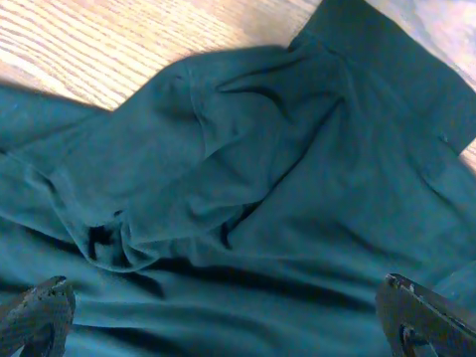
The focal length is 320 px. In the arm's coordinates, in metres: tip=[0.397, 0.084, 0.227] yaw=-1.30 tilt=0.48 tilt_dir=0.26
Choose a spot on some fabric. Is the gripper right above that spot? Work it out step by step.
Fabric: at (226, 204)
Going straight down, the gripper lands at: (224, 216)
Offset right in the picture ~ 0.001 m
Offset up in the picture ~ 0.012 m
Picture right, in the arm's axes = (cos(yaw), sin(yaw)) = (cos(-1.30), sin(-1.30)) = (0.267, -0.964)
Picture up, in the arm's axes = (-sin(yaw), cos(yaw)) = (0.964, 0.267)
Move = offset right * picture right + offset up * picture up = 0.001 * (0.267, -0.964) + 0.012 * (0.964, 0.267) = (0.012, 0.002) m
New position = tip + move = (0.397, 0.084) + (0.012, 0.002) = (0.409, 0.086) m
Distance to move = sqrt(0.012**2 + 0.002**2) = 0.012 m
Lined up (within 0.02 m)? 0.012 < 0.02, so yes
